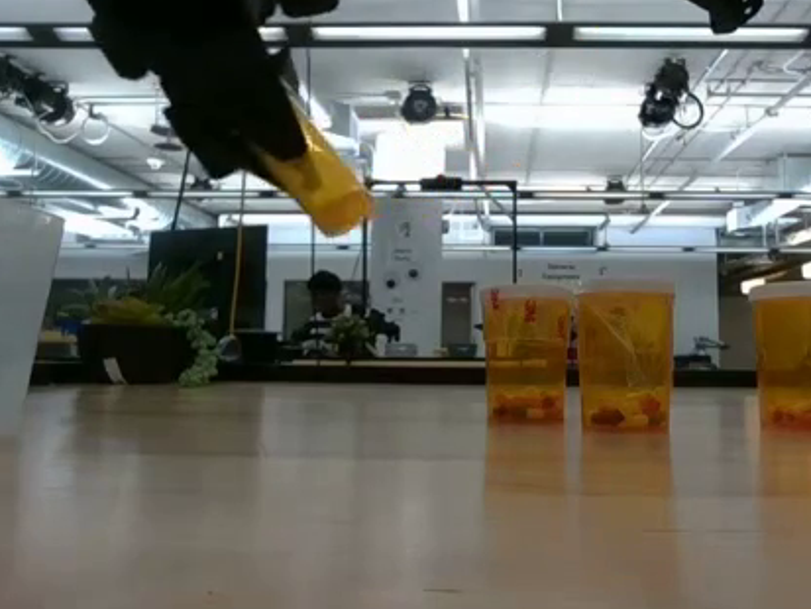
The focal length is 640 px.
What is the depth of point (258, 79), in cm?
22.1
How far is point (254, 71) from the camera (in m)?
0.221
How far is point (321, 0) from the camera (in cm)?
30.8
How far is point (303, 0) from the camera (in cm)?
30.5
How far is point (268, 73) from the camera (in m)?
0.222
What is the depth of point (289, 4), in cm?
30.5
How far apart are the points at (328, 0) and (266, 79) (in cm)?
11.0
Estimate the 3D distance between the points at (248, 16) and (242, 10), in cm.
0.3
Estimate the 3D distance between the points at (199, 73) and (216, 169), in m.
0.122
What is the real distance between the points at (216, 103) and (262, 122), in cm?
1.6
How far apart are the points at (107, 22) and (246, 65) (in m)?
0.046
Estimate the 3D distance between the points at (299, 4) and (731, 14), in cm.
26.2
